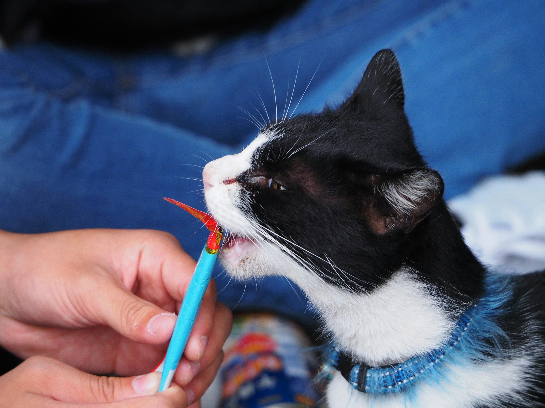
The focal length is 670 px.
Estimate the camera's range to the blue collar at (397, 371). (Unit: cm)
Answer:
26.0 cm
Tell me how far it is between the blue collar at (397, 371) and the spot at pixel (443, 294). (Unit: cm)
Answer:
3.5 cm
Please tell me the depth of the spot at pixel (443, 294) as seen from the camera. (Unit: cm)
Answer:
26.3 cm
